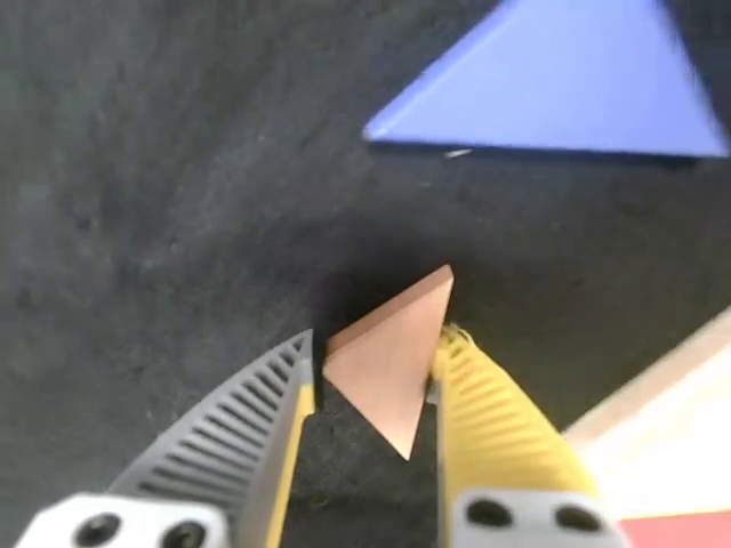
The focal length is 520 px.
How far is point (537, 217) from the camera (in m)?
0.110
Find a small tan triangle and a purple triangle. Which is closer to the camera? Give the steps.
Small tan triangle: pixel (394, 377), depth ≈ 11.5 cm
Purple triangle: pixel (560, 81), depth ≈ 9.2 cm
Compare the depths: 9.2 < 11.5
Closer to the camera: purple triangle
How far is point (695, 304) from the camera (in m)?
0.120
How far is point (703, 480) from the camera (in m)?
0.143
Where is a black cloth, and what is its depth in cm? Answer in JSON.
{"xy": [137, 172], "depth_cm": 10.6}
